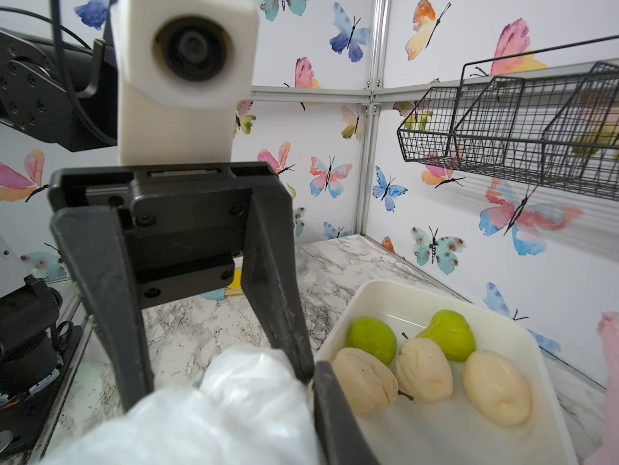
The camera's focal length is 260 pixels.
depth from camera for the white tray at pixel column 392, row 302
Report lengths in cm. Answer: 49.8
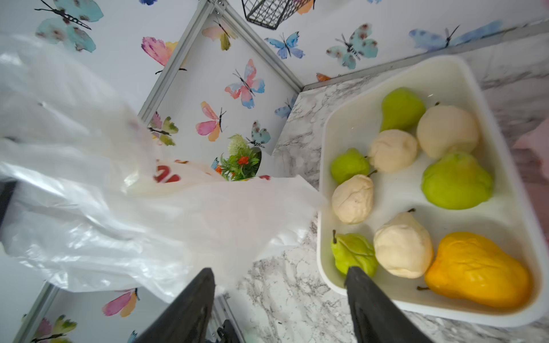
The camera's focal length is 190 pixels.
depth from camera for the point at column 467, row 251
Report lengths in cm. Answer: 21.3
